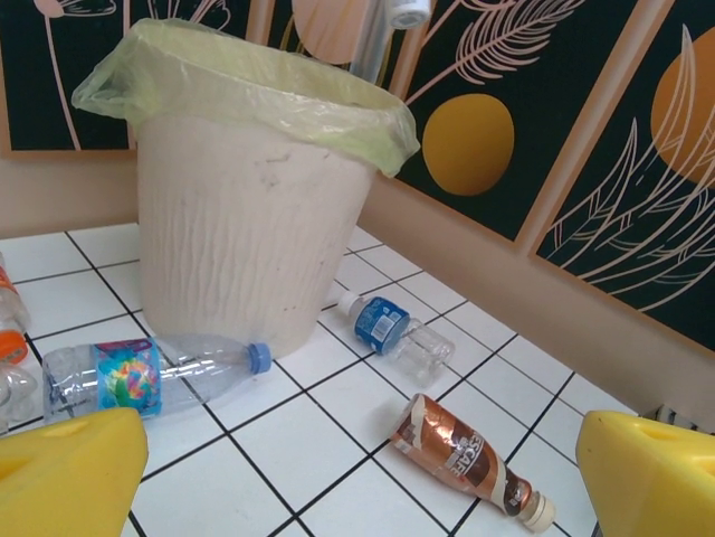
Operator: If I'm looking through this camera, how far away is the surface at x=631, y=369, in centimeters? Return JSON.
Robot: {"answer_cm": 69.2}
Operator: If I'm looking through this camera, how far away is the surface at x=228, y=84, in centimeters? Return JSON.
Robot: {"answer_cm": 32.4}
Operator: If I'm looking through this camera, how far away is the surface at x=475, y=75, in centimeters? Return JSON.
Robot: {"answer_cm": 75.3}
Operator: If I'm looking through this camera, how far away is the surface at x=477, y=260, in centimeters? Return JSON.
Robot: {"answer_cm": 82.2}
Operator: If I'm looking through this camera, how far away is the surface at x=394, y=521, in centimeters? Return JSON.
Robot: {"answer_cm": 38.7}
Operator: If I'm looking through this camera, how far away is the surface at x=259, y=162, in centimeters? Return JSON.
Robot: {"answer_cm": 35.7}
